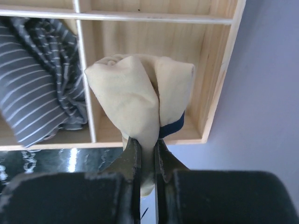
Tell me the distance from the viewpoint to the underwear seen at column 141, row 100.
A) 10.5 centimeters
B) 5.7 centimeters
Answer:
A
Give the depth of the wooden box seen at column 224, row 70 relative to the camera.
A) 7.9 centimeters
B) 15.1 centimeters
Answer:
B
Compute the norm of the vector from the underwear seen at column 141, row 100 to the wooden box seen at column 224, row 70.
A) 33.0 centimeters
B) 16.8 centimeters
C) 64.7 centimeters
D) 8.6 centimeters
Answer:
D
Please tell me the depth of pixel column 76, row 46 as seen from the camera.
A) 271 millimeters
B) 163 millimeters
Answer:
B
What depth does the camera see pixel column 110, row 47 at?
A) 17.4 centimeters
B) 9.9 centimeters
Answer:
A
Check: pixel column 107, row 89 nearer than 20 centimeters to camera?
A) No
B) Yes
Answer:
B
